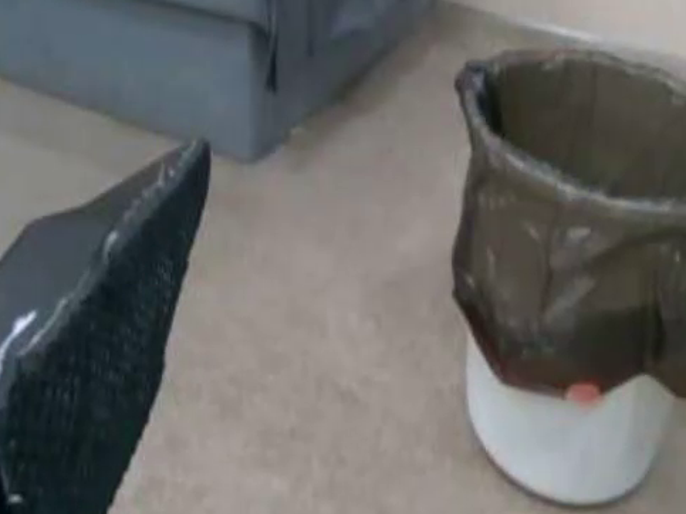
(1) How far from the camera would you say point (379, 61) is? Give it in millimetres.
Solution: 1285 millimetres from the camera.
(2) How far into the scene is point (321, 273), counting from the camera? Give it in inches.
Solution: Approximately 33 inches.
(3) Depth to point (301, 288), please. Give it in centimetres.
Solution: Approximately 81 centimetres.
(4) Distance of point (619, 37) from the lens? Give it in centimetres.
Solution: It's 141 centimetres away.
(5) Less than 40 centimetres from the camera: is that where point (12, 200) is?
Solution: no
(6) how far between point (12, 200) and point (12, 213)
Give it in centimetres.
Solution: ~2 centimetres
